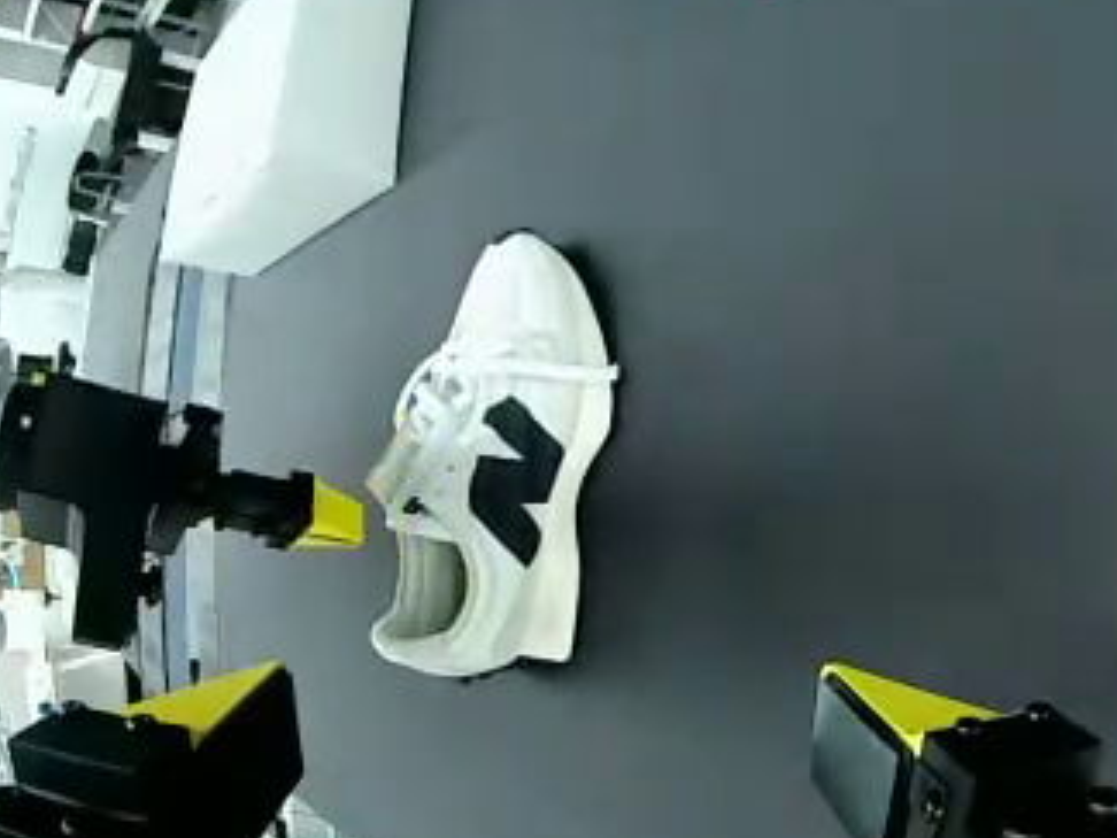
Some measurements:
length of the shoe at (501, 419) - 28.3 centimeters
